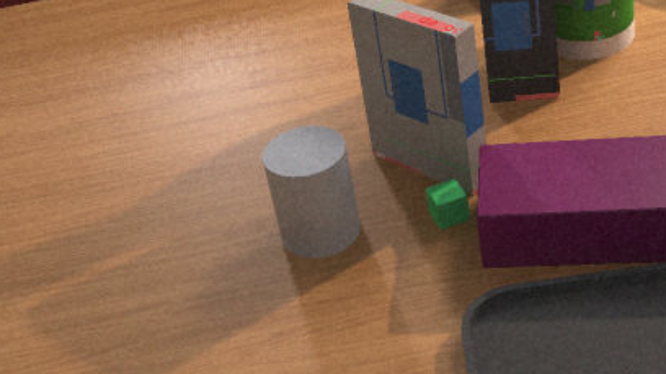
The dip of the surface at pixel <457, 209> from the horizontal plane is 89 degrees.
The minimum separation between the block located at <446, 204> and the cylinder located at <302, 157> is 4.3 centimetres.
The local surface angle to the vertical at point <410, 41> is 0 degrees.
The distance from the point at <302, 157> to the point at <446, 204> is 9.1 centimetres.
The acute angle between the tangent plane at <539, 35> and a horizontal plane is 90 degrees.
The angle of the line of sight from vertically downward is 53 degrees.
